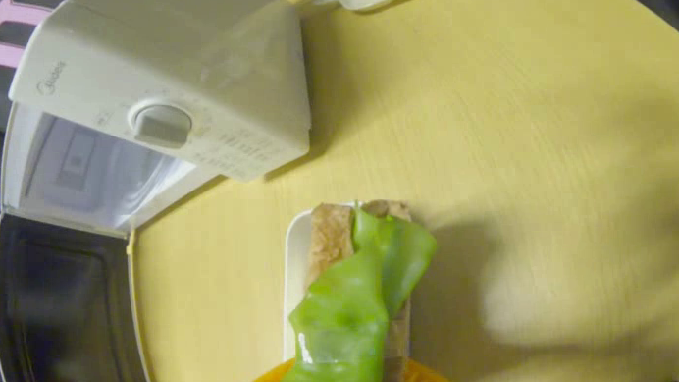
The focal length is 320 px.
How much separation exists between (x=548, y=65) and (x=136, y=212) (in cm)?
51.9

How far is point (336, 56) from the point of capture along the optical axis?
0.996 ft

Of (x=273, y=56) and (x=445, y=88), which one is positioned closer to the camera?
(x=445, y=88)

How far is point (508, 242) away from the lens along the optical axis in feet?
0.53

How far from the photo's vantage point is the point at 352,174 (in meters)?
0.24

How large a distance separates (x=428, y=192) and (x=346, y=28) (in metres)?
0.24

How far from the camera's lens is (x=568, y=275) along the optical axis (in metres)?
0.13

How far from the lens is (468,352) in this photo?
150 mm

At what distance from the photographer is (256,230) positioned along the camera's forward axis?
285 mm

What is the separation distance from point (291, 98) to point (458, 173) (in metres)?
0.15

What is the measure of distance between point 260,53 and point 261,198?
0.502ft

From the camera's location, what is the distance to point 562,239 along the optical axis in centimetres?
14.3

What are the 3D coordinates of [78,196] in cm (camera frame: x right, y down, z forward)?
(-43.9, -1.0, 39.0)

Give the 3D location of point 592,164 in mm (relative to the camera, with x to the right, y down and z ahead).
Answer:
(152, -25, 144)

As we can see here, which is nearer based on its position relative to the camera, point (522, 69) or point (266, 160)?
point (522, 69)

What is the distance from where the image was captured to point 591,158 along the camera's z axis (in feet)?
0.48

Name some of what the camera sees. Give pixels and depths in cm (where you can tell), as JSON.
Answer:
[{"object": "microwave", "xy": [177, 45], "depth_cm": 15.1}, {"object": "white plate", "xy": [296, 283]}, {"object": "green lettuce leaf", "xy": [343, 351]}, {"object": "open door", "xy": [67, 321]}]

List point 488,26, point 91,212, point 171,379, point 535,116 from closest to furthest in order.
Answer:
point 535,116 < point 488,26 < point 171,379 < point 91,212
